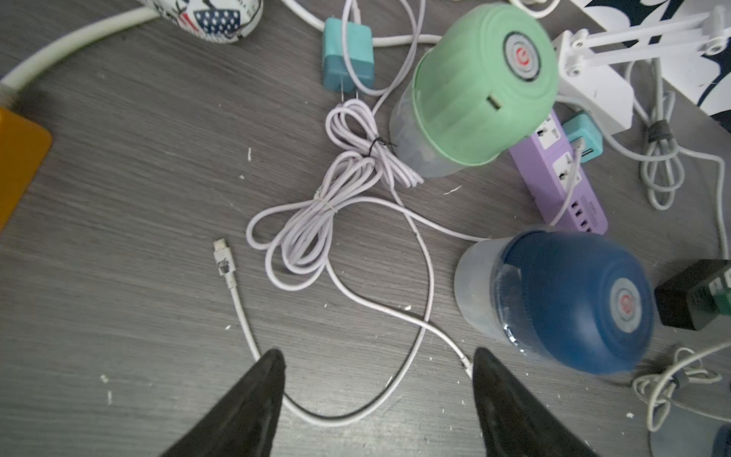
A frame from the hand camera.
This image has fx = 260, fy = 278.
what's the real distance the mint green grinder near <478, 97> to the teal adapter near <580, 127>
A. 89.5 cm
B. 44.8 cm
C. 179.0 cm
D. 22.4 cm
D
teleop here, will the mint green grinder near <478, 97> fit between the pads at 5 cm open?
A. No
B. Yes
A
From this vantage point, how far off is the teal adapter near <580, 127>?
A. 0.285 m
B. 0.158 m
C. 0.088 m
A
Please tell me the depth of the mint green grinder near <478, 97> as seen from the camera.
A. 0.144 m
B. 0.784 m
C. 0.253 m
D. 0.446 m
A
